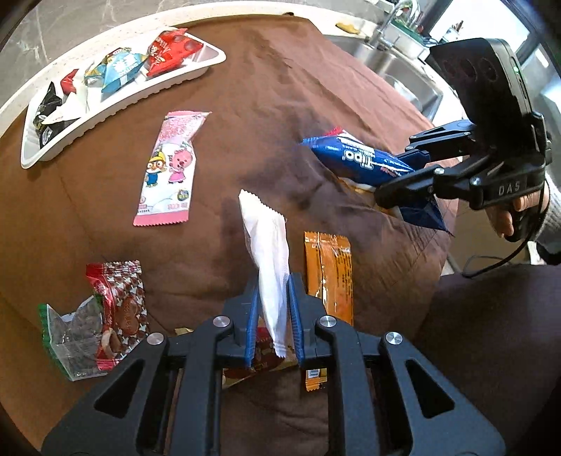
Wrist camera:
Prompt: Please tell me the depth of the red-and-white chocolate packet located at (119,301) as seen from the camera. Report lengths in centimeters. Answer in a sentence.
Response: Along the camera's viewing axis, the red-and-white chocolate packet located at (119,301) is 10.5 cm out.

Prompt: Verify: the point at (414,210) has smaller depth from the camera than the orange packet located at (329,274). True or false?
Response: True.

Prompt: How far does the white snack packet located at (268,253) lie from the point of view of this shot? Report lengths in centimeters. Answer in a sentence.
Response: The z-distance from the camera to the white snack packet located at (268,253) is 11.9 cm.

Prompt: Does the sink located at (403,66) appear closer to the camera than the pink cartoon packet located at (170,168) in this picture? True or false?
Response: False.

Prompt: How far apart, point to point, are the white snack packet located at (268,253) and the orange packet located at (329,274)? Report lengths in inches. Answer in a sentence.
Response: The distance from the white snack packet located at (268,253) to the orange packet located at (329,274) is 2.7 in.

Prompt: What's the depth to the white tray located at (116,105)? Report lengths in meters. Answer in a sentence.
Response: The white tray located at (116,105) lies at roughly 0.158 m from the camera.

